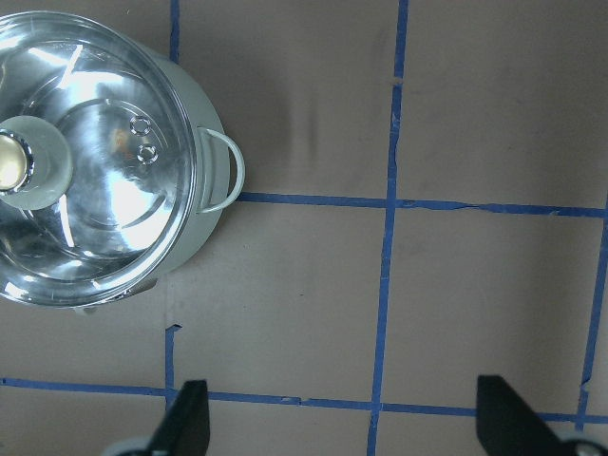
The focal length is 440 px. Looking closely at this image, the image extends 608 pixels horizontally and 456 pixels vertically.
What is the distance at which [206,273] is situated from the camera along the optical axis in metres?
0.51

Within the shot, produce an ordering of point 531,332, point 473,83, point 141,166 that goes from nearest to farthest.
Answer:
point 141,166, point 473,83, point 531,332

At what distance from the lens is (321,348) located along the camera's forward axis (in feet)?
1.67

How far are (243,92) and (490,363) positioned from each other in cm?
40.9

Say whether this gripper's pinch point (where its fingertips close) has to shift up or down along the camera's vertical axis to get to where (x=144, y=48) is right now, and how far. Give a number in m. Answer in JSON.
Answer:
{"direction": "up", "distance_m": 0.203}

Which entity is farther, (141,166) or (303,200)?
(303,200)

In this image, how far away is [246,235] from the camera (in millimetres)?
497

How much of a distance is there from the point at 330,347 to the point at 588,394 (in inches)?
11.78

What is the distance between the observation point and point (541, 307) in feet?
1.61

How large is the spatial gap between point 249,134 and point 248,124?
0.01m

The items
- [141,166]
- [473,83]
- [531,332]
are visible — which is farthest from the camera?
[531,332]

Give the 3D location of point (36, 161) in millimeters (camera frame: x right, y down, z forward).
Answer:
(-191, -47, 312)

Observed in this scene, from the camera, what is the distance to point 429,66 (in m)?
0.47

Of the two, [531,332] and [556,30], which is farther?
[531,332]

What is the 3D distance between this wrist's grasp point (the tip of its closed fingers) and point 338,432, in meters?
0.41

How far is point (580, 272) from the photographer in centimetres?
48.4

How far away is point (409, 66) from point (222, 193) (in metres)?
0.24

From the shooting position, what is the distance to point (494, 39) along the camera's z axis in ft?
1.50

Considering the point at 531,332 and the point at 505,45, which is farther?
the point at 531,332

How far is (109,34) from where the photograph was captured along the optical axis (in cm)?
34.2

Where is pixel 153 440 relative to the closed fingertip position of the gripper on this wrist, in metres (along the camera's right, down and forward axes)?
(-0.051, -0.003, -0.048)

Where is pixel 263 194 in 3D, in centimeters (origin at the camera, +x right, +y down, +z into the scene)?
(-4.7, -3.8, 49.0)

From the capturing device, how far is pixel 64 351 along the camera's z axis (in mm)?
526

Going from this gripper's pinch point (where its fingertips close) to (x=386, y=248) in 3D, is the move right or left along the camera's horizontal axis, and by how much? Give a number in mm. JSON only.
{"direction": "right", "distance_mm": 77}

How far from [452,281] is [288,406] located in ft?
0.78

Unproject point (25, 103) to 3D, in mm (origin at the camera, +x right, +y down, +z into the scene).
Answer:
(-271, -121, 425)

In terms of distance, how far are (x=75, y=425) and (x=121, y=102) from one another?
1.286 feet
